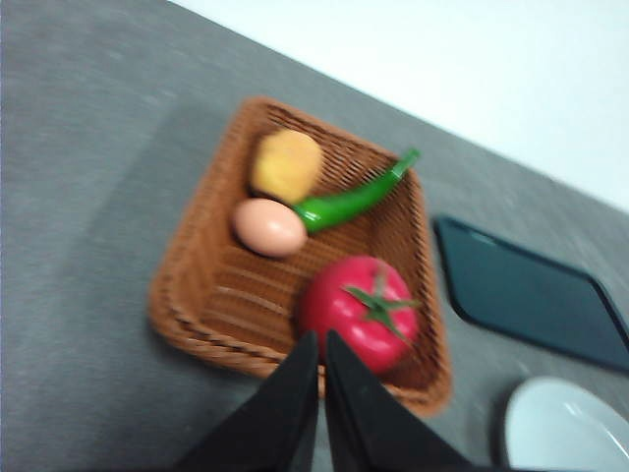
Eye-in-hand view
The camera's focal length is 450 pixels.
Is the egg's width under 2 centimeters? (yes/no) No
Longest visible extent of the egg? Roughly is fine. Around 6 centimeters long.
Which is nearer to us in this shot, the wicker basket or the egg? The wicker basket, by the look of it.
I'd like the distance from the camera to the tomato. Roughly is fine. 28 centimeters.
